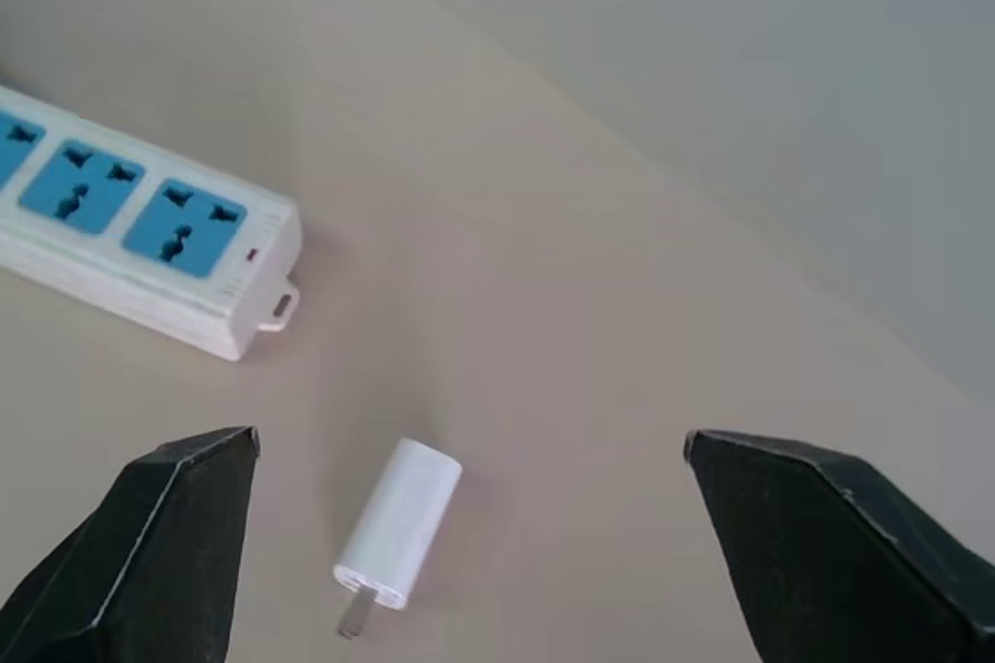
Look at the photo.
Would the white charger at (378, 566) go between two walls 9 mm apart? Format: JSON
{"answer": false}
What's the span of the white charger at (378, 566) along its longest direction? I need it in mm. Format: JSON
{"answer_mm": 70}
